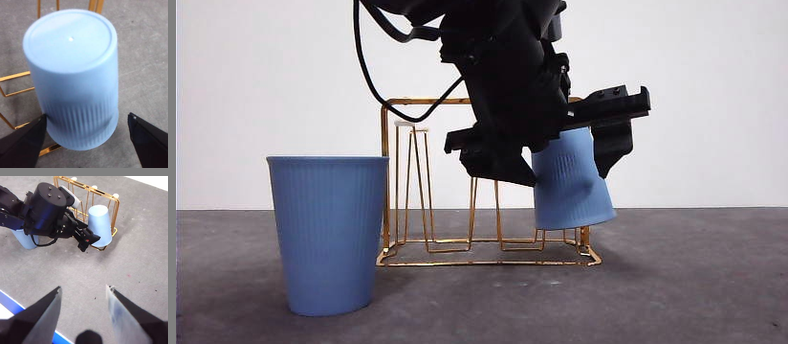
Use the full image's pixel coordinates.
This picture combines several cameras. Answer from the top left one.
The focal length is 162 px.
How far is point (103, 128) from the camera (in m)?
0.131
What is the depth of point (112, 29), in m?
0.107
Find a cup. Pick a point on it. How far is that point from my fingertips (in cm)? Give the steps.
Where the fingertips would meet: pixel (87, 118), depth ≈ 13.3 cm
Cup: pixel (74, 71), depth ≈ 8.5 cm
Forward = object depth − fingertip depth = 8.5 − 13.3 = -4.8 cm
Right of the fingertips ≈ -0.7 cm
Down from the fingertips ≈ -3.4 cm
Straight-line distance = √(forward² + right² + down²) = √((-4.8)² + (-0.7)² + (-3.4)²) = 5.9 cm
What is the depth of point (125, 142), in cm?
21.8
